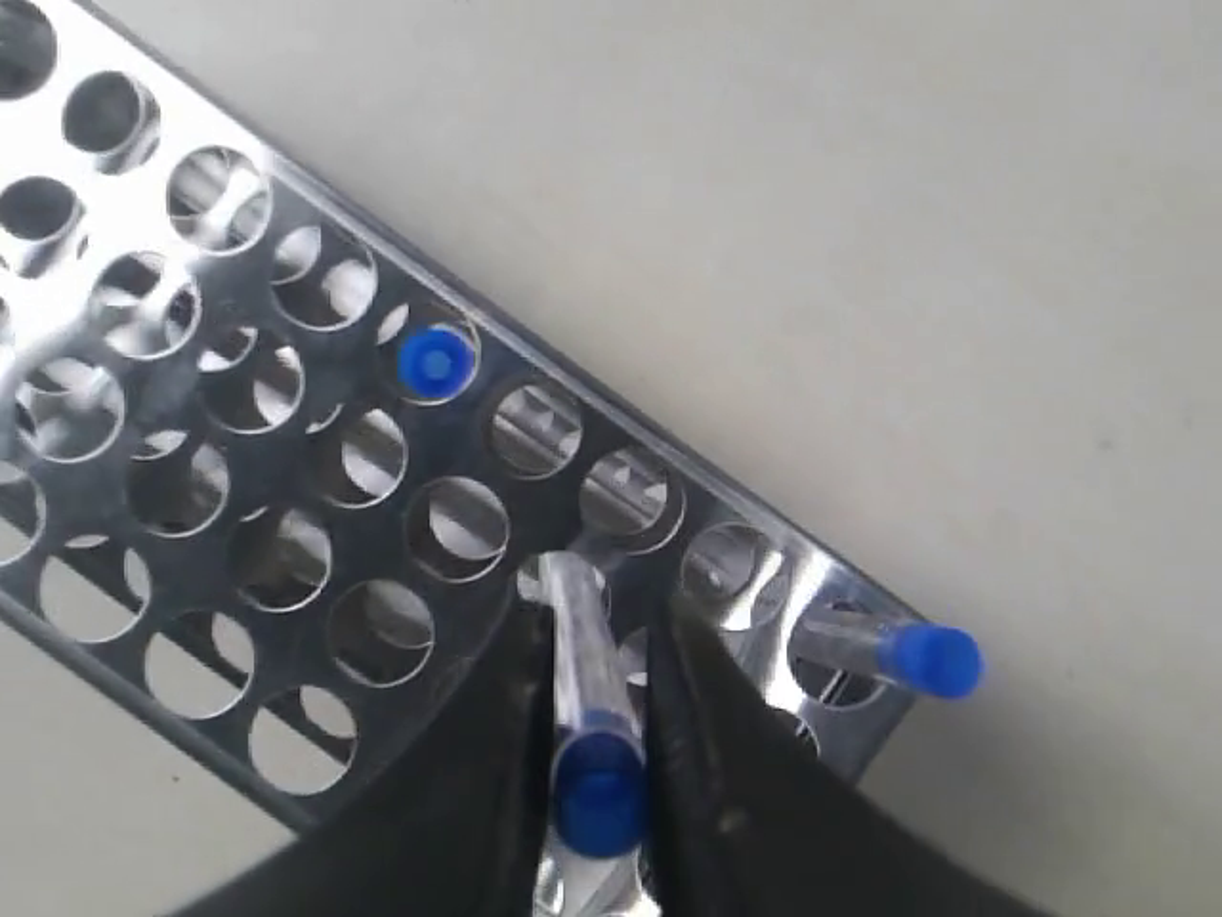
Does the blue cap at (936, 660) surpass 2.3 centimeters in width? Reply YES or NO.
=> NO
